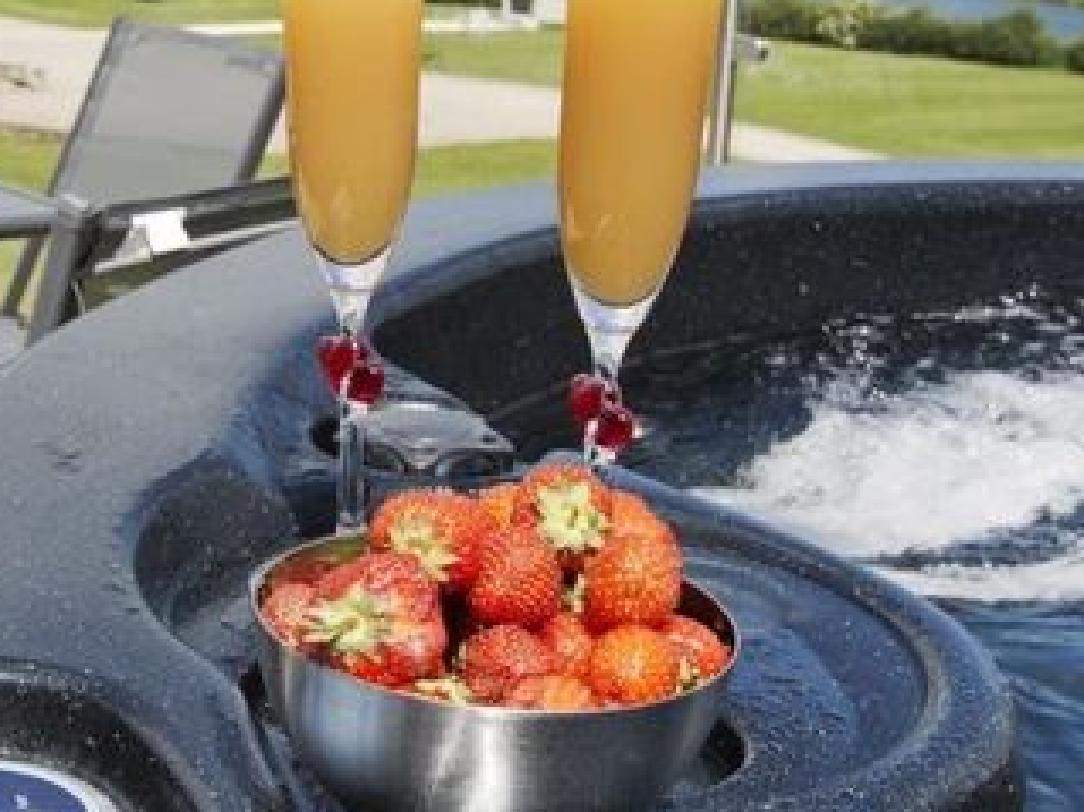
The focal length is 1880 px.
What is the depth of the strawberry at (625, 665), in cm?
72.0
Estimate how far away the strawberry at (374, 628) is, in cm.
71.7
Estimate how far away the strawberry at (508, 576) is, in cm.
75.0
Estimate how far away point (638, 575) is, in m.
0.756
